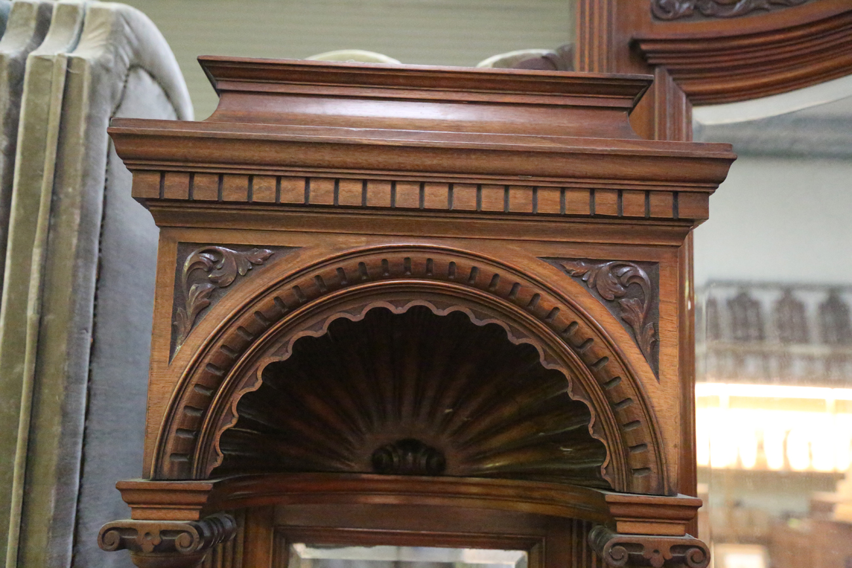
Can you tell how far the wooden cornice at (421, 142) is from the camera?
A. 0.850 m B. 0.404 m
A
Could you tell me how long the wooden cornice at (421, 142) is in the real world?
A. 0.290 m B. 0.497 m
B
